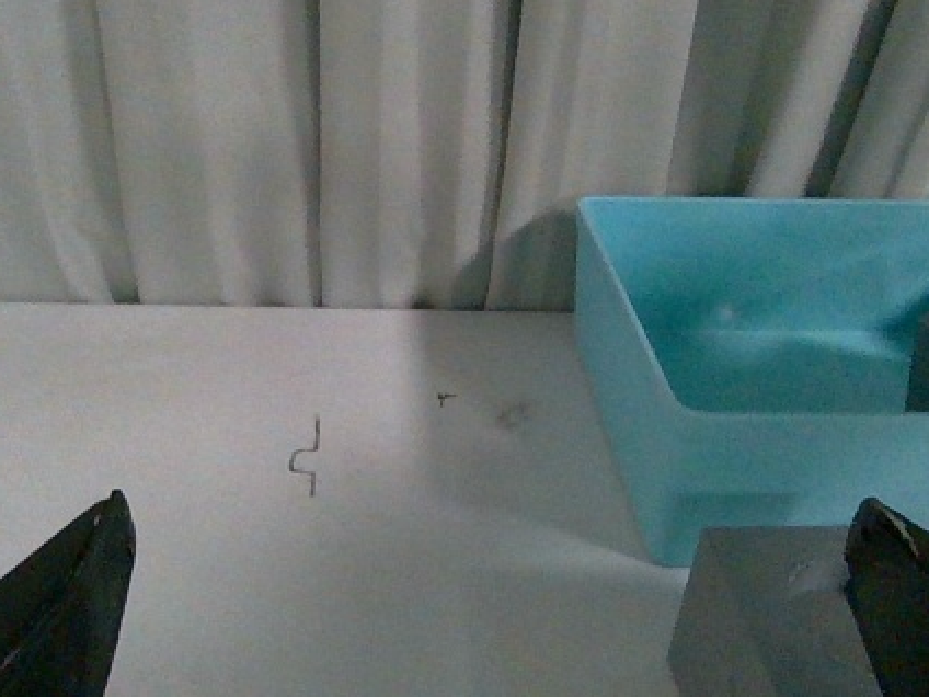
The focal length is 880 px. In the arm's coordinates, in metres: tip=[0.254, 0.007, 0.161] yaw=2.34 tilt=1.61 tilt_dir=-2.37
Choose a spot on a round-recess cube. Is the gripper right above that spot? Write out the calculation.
Round-recess cube: at (776, 673)
Spot straight below the gripper: below the picture
Offset right in the picture ~ 0.123 m
Offset up in the picture ~ 0.119 m
Picture right, in the arm's axes = (cos(yaw), sin(yaw)) = (cos(2.34), sin(2.34)) = (-0.696, 0.718)
Picture up, in the arm's axes = (-sin(yaw), cos(yaw)) = (-0.718, -0.696)
Move = offset right * picture right + offset up * picture up = 0.123 * (-0.696, 0.718) + 0.119 * (-0.718, -0.696) = (-0.171, 0.005) m
Goal = tip + move = (0.254, 0.007) + (-0.171, 0.005) = (0.083, 0.012) m
Length of the move = sqrt((-0.171)**2 + 0.005**2) = 0.171 m
Lined up (within 0.02 m)? 0.171 >= 0.02, so no
